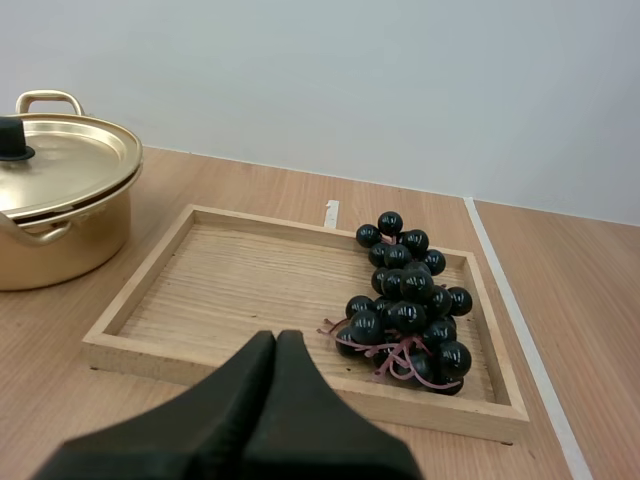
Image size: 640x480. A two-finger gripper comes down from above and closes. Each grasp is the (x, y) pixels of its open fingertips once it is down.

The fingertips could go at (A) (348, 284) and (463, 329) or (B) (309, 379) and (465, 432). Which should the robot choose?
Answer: A

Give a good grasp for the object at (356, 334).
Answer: [[331, 326], [474, 380]]

